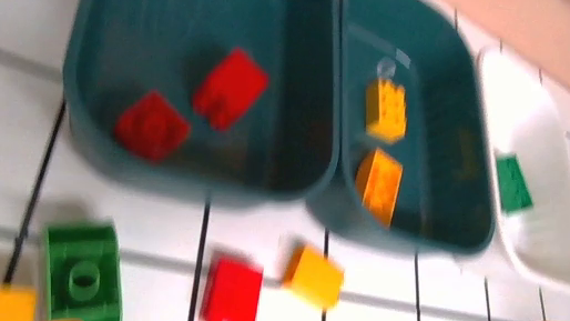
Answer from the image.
A scanner reads this picture one horizontal line at a time, beginning with the bottom line. Which of the red lego at (x=236, y=82) or the green brick at (x=515, y=193) does it reach first? Return JSON.
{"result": "the green brick"}
Does moving the green brick at (x=515, y=193) to the image centre require increasing its x-coordinate? Return JSON.
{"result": "no"}
Splitting the photo down the middle, which half would be safe to throw away if the green brick at (x=515, y=193) is needed, right or left? Return JSON.
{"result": "left"}
With y pointing up, when moving the mouse from the red lego at (x=236, y=82) to the green brick at (x=515, y=193), is the vertical offset positive or negative? Return JSON.
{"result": "negative"}
Would the lens need a longer focus distance for the green brick at (x=515, y=193) than for the red lego at (x=236, y=82)? Return JSON.
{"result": "yes"}
First claim: the red lego at (x=236, y=82) is not nearer the camera than the green brick at (x=515, y=193). Second claim: the green brick at (x=515, y=193) is not nearer the camera than the red lego at (x=236, y=82). Which is mistaken, the first claim or the second claim? Return JSON.
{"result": "the first claim"}
